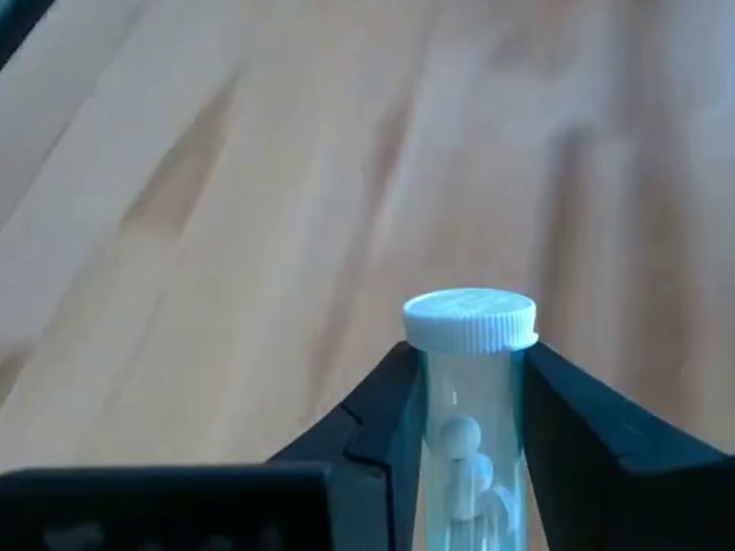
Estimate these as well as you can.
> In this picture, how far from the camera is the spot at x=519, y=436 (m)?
Approximately 0.093 meters
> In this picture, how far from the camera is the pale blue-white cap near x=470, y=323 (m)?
Approximately 0.090 meters
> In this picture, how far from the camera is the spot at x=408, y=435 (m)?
Approximately 0.075 meters
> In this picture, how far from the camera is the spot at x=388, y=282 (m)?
Approximately 0.251 meters
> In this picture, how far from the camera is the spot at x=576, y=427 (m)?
Approximately 0.067 meters
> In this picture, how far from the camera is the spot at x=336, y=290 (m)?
Approximately 0.249 meters
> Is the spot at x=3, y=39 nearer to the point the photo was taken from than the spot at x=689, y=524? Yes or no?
No
